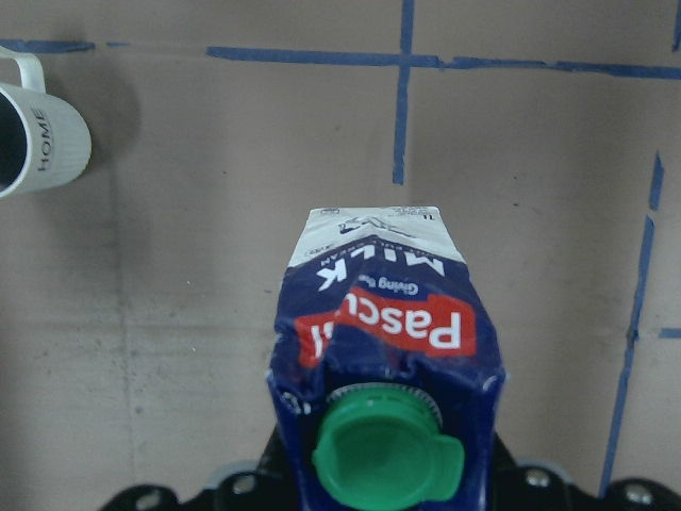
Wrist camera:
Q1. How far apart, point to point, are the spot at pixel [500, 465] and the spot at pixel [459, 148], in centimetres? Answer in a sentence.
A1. The real-world distance between the spot at pixel [500, 465] and the spot at pixel [459, 148] is approximately 34.3 cm.

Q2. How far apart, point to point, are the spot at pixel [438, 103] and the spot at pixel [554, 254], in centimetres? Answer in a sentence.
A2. The real-world distance between the spot at pixel [438, 103] and the spot at pixel [554, 254] is approximately 17.6 cm.

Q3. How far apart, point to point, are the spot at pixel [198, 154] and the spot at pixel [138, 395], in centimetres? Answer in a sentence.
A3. The real-world distance between the spot at pixel [198, 154] and the spot at pixel [138, 395] is approximately 23.8 cm.

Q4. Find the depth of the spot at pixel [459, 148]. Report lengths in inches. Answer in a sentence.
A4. Along the camera's viewing axis, the spot at pixel [459, 148] is 17.0 in out.

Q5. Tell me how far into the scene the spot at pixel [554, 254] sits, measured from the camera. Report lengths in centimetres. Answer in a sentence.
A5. Along the camera's viewing axis, the spot at pixel [554, 254] is 45.6 cm out.

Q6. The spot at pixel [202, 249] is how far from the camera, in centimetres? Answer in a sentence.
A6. Seen from the camera, the spot at pixel [202, 249] lies at a depth of 44.5 cm.

